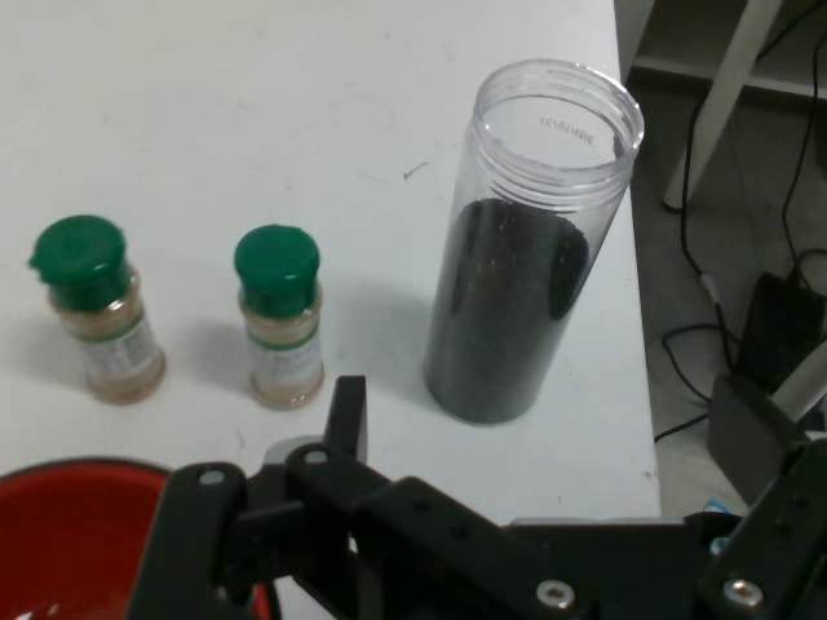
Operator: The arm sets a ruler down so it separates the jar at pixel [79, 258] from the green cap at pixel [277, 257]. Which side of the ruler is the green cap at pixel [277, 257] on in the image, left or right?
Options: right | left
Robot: right
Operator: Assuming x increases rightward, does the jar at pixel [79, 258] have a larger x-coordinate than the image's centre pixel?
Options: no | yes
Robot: no
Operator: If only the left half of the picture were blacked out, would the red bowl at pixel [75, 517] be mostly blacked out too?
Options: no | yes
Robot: yes
